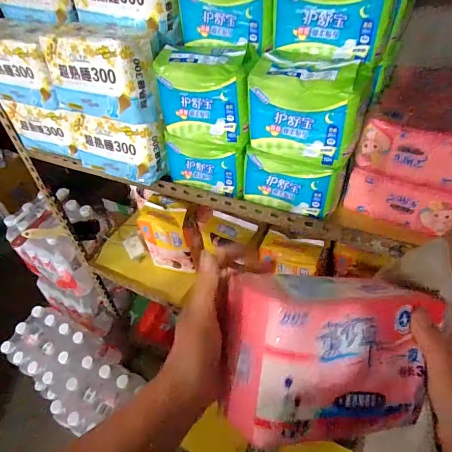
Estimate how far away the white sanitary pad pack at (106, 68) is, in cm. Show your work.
Endpoints: (49, 73), (153, 73)
True span ≈ 15.0 cm
Span in the image = 153 - 49 = 104 px
Focal length ≈ 360 px
Distance from the camera = focal length × true span / span in the image = 360 × 15.0 / 104 = 51.9 cm
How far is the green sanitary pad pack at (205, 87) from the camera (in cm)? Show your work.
Endpoints: (153, 62), (256, 62)
True span ≈ 14.3 cm
Span in the image = 256 - 153 = 103 px
Distance from the camera = focal length × true span / span in the image = 360 × 14.3 / 103 = 50.0 cm
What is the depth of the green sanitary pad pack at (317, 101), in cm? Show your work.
Endpoints: (247, 98), (369, 98)
True span ≈ 14.9 cm
Span in the image = 369 - 247 = 122 px
Distance from the camera = focal length × true span / span in the image = 360 × 14.9 / 122 = 44.0 cm
